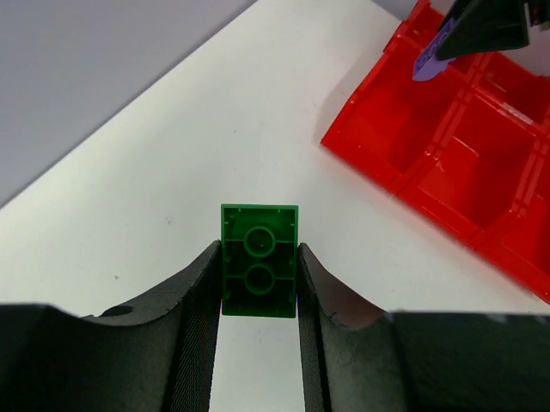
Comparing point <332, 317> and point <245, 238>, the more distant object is point <245, 238>.
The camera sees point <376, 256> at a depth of 16.8 inches.
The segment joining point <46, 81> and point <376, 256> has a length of 16.0 inches.
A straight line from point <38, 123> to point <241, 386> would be 13.4 inches long.
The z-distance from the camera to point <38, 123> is 13.2 inches.
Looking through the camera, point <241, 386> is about 13.8 inches away.
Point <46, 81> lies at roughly 12.3 inches from the camera.
